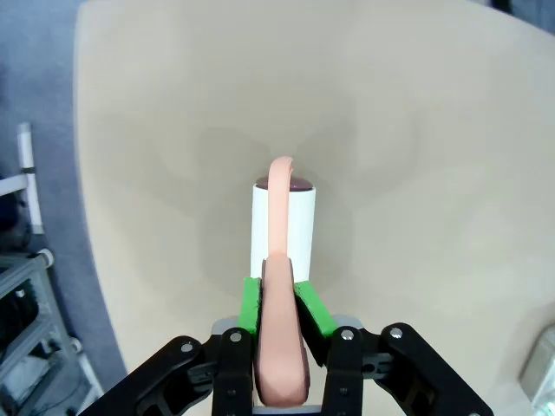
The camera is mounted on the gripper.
**Question:** hey which is further back, the bare table at pixel <434, 131> or the white roll at pixel <301, 230>
**Answer:** the bare table

